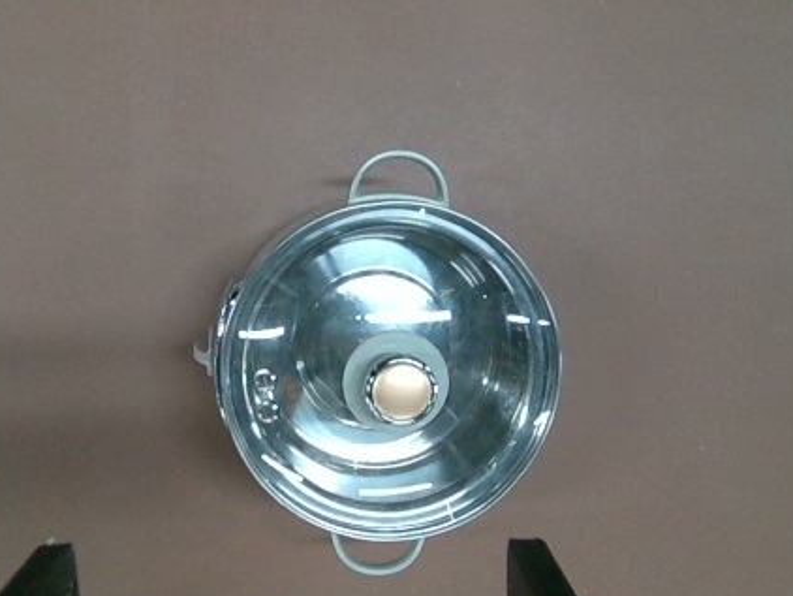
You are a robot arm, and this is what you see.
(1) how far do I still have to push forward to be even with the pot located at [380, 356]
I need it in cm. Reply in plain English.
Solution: Along the tool axis, the pot located at [380, 356] sits beyond the tool tip by 30.4 centimetres.
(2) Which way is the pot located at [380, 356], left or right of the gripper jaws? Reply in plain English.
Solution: Compared with the jaws, the pot located at [380, 356] is off to the right.
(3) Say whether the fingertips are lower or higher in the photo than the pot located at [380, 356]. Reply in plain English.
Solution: The fingertips are lower in the photo.
